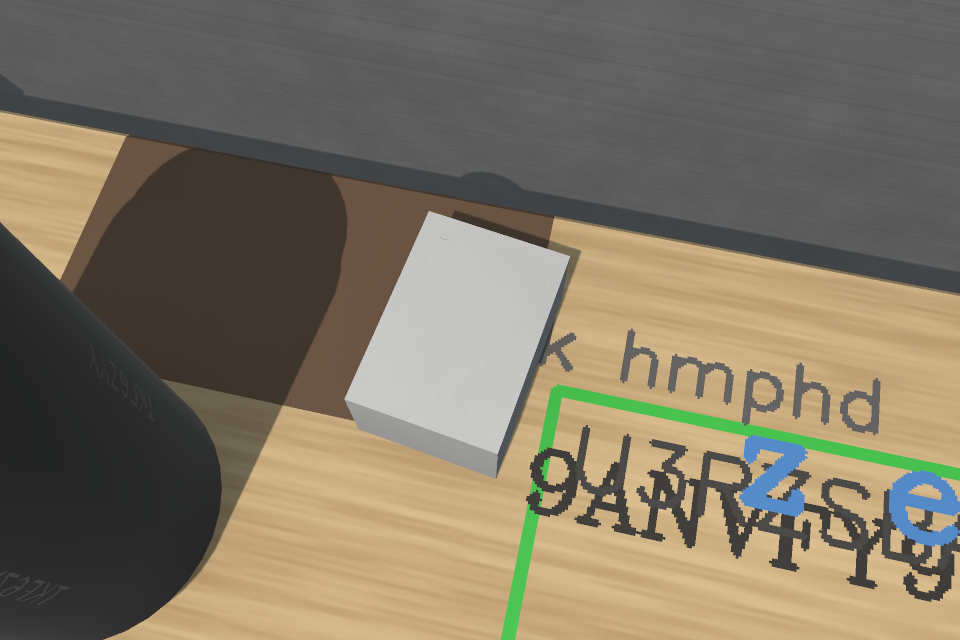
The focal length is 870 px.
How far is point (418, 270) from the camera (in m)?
0.228
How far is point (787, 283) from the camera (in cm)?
25.5
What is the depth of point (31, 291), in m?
0.134
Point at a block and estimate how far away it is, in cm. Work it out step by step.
Pixel: (459, 343)
Endpoints: (416, 449), (495, 232)
Size in the image = √((495 - 416)² + (449 - 232)²) = 231 px
Real size ≈ 6.1 cm
Distance = focal length · real size / size in the image = 870 · 6.1 / 231 = 23.0 cm
